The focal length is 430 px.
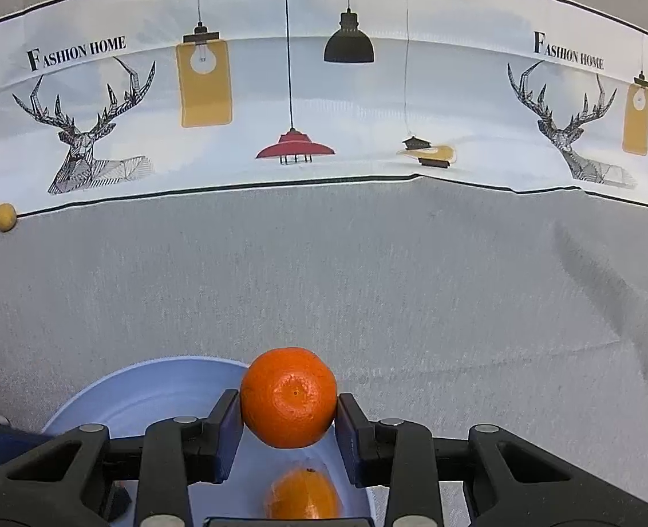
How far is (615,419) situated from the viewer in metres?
0.245

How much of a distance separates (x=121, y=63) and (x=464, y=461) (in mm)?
519

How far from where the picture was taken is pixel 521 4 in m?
0.419

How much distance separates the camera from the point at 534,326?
30.0 cm

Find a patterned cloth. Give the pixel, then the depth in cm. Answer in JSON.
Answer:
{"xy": [294, 107], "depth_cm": 48.0}

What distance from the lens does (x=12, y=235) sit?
0.343 meters

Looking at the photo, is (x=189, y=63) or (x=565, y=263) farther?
(x=189, y=63)

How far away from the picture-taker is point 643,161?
0.515 m

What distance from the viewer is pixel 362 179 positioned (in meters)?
0.405

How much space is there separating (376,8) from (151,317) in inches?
15.81

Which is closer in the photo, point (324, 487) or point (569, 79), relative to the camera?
point (324, 487)

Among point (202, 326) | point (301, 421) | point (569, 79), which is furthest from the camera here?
point (569, 79)

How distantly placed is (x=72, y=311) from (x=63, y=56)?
0.332m

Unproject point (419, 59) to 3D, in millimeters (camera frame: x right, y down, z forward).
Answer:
(115, -242, 459)

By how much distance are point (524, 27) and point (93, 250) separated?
0.543 meters

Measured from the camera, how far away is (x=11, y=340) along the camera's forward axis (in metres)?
0.265

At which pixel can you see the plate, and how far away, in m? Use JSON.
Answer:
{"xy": [241, 493], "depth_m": 0.207}

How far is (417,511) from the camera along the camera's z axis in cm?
6.0

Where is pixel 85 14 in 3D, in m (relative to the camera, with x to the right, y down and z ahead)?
(-0.265, -0.298, 0.378)
